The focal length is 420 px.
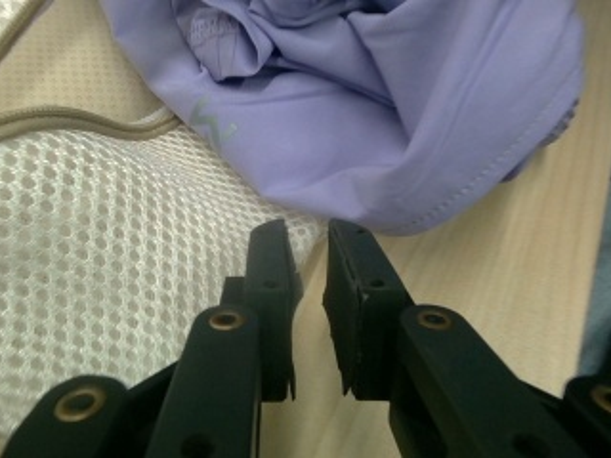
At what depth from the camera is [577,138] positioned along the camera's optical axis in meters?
0.189

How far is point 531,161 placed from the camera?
17.7 centimetres

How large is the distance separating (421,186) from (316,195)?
0.028m

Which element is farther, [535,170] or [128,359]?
[535,170]

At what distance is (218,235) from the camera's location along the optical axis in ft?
0.390

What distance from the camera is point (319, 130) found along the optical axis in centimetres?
15.1

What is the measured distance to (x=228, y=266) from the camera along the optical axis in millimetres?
112

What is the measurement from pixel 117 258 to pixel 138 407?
1.87 inches

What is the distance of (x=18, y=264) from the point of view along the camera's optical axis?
9.2 centimetres

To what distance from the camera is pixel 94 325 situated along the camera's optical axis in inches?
3.47

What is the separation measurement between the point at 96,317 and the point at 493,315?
0.121 metres

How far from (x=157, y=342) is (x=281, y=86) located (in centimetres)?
10.4

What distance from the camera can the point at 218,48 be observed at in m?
0.149

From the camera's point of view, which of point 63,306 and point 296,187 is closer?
point 63,306

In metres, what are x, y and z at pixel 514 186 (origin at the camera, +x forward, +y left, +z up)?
(0.169, -0.081, 0.017)

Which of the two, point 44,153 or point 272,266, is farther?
point 44,153

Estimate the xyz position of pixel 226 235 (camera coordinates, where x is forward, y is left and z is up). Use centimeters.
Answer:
(12.0, 2.3, -0.2)
